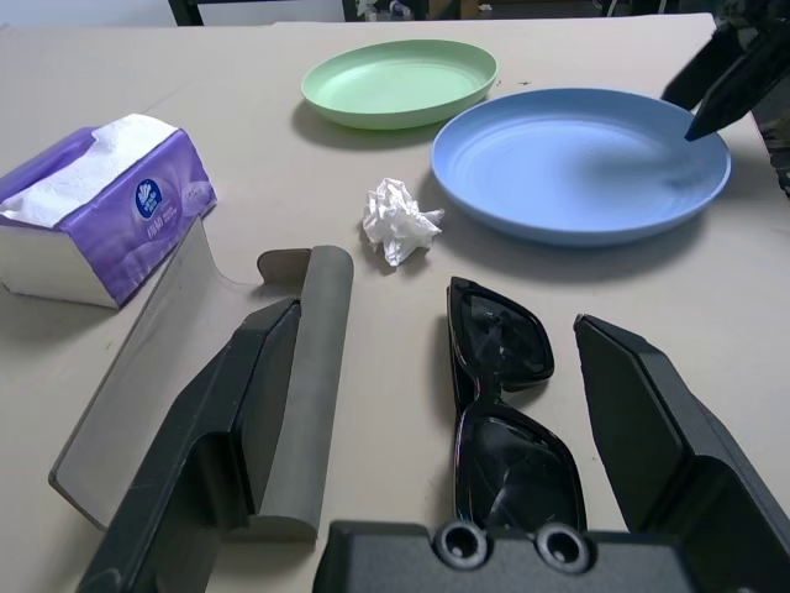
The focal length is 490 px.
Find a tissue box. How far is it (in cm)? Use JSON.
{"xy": [94, 210], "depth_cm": 27.2}
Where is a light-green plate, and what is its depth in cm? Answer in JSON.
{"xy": [412, 83], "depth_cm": 49.7}
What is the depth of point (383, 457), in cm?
21.8
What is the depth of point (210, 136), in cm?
46.6
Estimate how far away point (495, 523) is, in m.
0.179
